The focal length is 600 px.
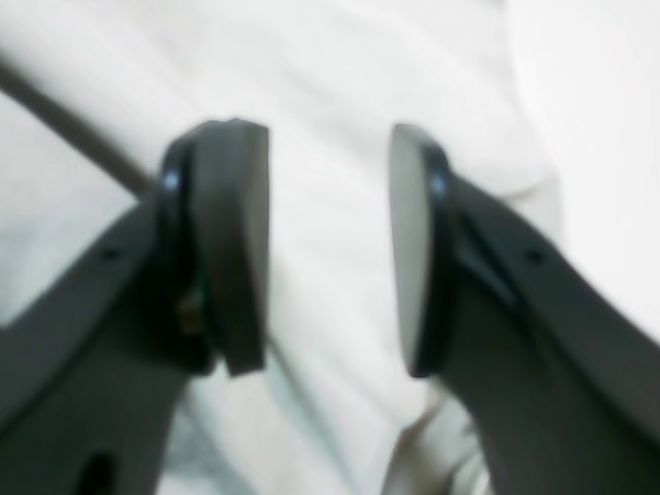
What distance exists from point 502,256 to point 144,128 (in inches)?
4.41

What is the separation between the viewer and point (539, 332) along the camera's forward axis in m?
0.070

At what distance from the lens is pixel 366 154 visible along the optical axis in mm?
188

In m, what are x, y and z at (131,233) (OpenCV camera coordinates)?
(-0.030, -0.002, 0.092)

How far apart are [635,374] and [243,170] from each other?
0.189ft

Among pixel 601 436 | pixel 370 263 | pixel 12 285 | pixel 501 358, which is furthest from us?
pixel 370 263

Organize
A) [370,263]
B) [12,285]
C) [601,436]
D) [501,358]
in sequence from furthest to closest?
[370,263] > [12,285] > [501,358] > [601,436]

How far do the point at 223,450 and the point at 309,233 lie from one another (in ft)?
0.222

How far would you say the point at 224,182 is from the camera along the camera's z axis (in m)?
0.087

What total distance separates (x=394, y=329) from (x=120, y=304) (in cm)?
12.2

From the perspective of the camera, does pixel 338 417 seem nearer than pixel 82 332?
No

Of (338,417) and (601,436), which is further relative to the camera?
(338,417)

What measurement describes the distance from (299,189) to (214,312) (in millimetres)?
96

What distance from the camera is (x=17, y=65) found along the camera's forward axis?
152 millimetres

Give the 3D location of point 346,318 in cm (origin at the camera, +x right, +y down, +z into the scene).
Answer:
(0.5, 2.1, 18.4)

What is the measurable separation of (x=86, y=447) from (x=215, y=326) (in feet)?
0.090

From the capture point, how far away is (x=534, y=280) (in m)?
0.077

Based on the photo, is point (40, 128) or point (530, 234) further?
point (40, 128)

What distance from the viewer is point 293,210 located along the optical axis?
182 millimetres

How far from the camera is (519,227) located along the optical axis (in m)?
0.089

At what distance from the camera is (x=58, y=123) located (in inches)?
6.17

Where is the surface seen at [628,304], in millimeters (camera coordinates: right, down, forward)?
(109, 21, 223)

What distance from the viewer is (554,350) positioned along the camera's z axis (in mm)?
67
